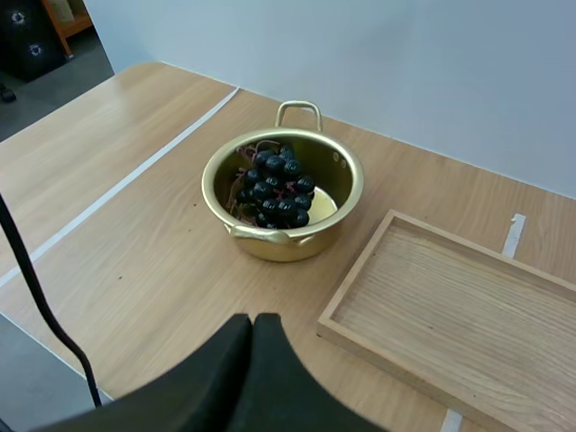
### Is distance camera to the point at (x=465, y=336) smaller than 300 mm? Yes or no?
no

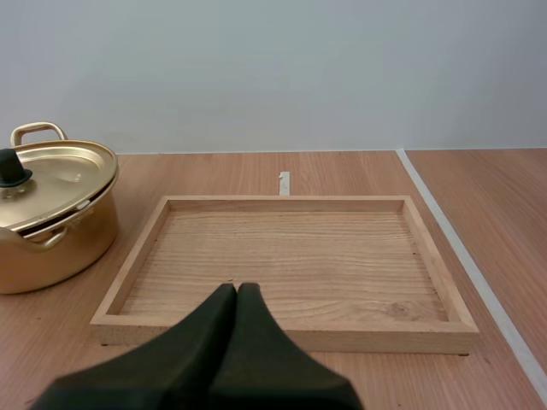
### Is distance camera to the point at (x=131, y=155) smaller than 1000 mm? Yes or no?
yes

